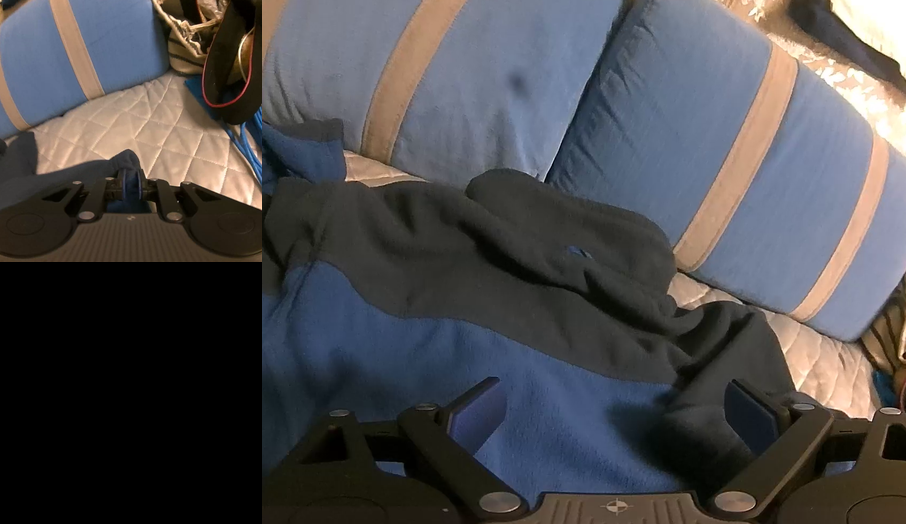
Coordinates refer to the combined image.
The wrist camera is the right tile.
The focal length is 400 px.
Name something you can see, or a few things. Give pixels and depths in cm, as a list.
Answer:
- fleece (416, 343): 20.9 cm
- pillows (754, 177): 39.9 cm

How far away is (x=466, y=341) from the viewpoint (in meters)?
0.219

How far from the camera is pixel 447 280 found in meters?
0.255

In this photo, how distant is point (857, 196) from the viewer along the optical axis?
41.2cm

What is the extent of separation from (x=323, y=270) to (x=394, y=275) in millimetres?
50

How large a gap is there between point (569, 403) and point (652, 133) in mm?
273

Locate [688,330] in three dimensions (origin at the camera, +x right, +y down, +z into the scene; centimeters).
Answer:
(8.6, 5.6, 32.1)

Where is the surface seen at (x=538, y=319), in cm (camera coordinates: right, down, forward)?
(-3.2, 3.9, 27.6)

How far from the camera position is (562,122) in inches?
15.13

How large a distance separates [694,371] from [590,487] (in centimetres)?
13.0

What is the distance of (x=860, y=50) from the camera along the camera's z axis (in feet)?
1.303

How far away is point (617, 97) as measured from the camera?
0.373m

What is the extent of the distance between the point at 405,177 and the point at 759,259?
39.5 centimetres

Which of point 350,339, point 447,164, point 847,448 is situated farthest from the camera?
point 447,164

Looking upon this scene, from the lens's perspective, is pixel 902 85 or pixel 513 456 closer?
pixel 513 456

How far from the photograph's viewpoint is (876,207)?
1.377ft

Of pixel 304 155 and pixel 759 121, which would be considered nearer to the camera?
pixel 304 155

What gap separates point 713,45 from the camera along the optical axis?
0.360 meters
